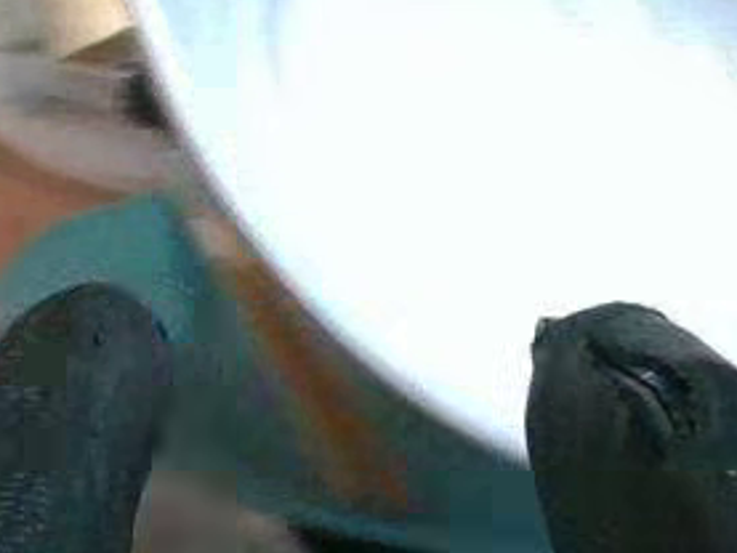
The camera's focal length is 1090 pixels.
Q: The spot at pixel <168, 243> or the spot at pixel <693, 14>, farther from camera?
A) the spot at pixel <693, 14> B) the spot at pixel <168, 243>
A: B) the spot at pixel <168, 243>
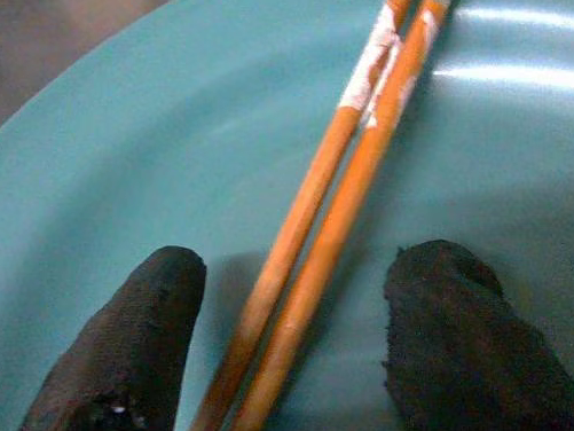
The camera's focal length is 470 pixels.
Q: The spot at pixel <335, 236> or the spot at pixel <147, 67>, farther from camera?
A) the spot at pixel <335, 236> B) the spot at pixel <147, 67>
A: B) the spot at pixel <147, 67>
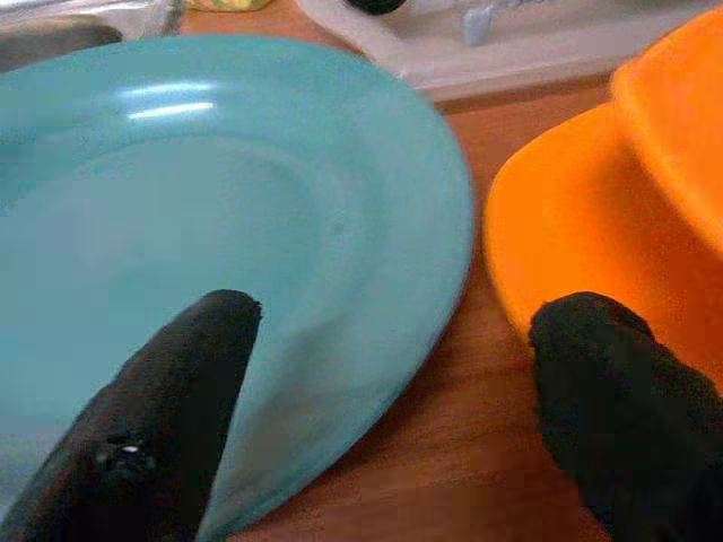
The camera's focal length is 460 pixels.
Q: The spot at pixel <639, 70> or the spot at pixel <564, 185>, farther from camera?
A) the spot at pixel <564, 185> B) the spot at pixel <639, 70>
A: A) the spot at pixel <564, 185>
